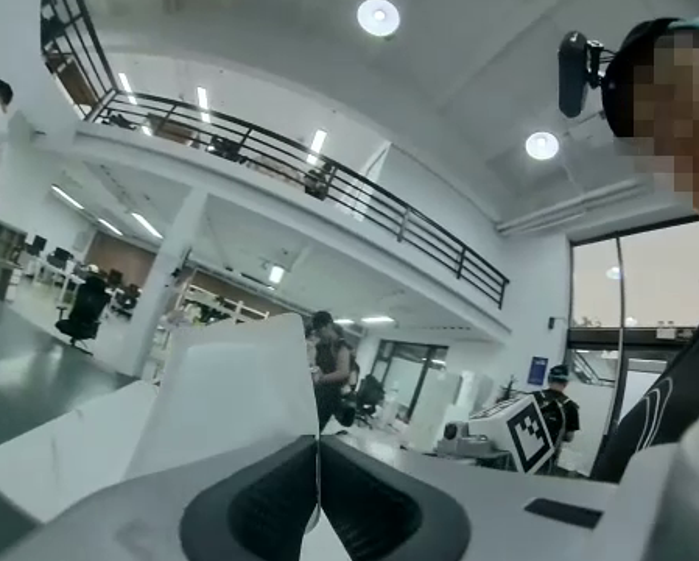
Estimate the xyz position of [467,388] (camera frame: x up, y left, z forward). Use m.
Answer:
(-1.867, -2.193, 3.830)

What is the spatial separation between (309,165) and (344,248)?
4.633 feet

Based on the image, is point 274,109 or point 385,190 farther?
point 274,109

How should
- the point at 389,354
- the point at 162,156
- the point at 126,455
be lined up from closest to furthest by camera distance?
the point at 126,455
the point at 162,156
the point at 389,354

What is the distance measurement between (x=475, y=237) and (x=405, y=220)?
1715mm

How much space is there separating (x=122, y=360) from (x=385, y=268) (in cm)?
340.5

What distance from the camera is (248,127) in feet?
9.84

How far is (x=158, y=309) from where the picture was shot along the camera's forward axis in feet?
6.75

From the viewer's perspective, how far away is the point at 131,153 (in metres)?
2.17

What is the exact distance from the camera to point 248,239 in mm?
4005

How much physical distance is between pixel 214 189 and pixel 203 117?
159.8cm

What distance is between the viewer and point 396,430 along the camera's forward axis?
15.632 feet

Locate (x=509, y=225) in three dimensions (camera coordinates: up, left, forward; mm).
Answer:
(1182, -3225, 4444)

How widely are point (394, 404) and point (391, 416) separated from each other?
1.046 ft

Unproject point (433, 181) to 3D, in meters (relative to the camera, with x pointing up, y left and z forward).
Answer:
(1.851, -1.572, 4.314)

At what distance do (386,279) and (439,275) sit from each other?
0.78 meters

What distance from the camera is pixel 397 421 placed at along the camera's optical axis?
196.52 inches

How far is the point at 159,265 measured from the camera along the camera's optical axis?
2117 mm

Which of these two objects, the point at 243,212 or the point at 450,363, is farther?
the point at 450,363

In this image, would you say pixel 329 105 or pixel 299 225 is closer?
pixel 299 225

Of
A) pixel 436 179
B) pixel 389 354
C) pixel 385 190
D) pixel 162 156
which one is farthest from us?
pixel 389 354

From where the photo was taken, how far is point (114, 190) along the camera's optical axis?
305.2 centimetres

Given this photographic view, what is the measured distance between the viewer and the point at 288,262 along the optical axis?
451.5 cm
